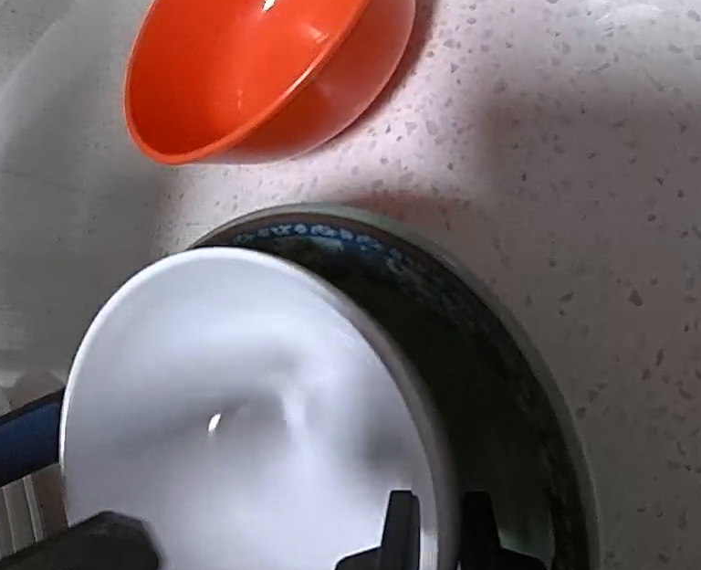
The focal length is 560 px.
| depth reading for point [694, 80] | 0.12m. |
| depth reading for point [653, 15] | 0.13m. |
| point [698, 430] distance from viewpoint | 0.11m. |
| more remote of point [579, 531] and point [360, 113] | Point [360, 113]. |
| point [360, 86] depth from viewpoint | 0.16m. |
